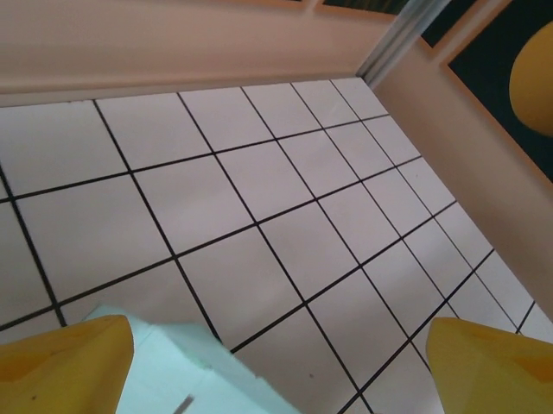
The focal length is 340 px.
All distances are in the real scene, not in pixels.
Work out how far pixel (549, 289) is from pixel (221, 46).
25.7 inches
I want the one farther from the camera, pixel (270, 339) or pixel (248, 108).
pixel (248, 108)
please estimate depth for pixel (221, 46)
17.5 inches
If you stretched a string from pixel (441, 209) straight to pixel (248, 108), how long would it be?
13.9 inches
More than 30 inches between the camera and pixel (549, 289)?
no
